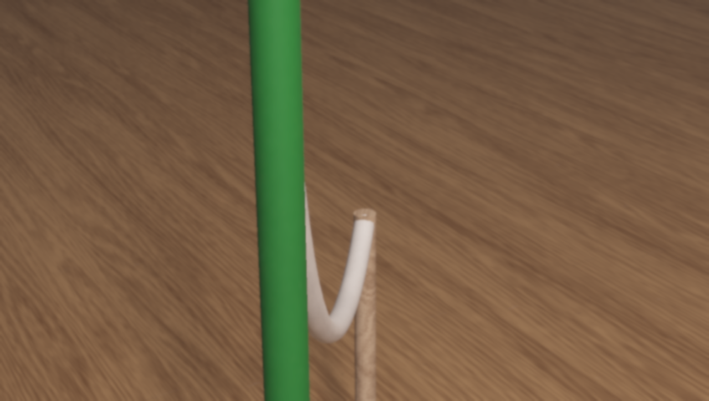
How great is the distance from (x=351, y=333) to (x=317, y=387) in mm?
83

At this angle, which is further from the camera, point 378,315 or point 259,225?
point 378,315

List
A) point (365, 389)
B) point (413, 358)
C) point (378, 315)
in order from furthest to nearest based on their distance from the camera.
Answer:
point (378, 315), point (413, 358), point (365, 389)

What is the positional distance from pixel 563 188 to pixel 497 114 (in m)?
0.238

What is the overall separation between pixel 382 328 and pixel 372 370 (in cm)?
22.1

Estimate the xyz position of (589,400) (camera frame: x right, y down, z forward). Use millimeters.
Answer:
(169, 143, 874)

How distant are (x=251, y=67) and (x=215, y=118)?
1020 millimetres

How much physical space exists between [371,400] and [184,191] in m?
0.530

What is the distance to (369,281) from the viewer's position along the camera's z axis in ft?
2.391

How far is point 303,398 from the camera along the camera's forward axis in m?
0.490

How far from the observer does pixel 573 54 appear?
1.688 meters

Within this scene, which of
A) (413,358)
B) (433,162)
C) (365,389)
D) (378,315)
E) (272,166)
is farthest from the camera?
(433,162)

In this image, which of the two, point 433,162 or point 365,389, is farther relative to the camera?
point 433,162

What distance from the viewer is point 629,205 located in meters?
1.199

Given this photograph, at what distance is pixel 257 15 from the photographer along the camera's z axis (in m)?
0.428

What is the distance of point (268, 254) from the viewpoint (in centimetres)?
46.3

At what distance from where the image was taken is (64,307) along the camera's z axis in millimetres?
1010

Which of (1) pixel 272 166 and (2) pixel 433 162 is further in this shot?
(2) pixel 433 162

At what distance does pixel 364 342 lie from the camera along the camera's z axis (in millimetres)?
744

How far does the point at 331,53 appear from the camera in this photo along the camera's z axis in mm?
1704

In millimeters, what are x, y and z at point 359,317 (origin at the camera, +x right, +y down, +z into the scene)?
(3, 71, 738)

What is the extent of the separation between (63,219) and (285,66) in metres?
0.789

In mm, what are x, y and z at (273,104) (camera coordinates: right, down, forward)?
(-29, -35, 439)
